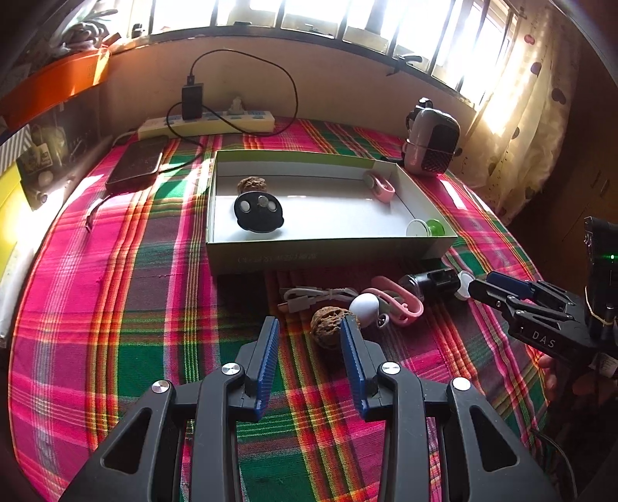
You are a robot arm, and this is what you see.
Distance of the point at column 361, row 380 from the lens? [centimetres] 7.1
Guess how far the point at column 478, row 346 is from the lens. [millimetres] 173
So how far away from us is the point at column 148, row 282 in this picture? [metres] 0.154
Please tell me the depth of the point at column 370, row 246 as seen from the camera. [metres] 0.189
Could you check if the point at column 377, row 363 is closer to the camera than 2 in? no
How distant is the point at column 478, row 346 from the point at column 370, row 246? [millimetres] 145
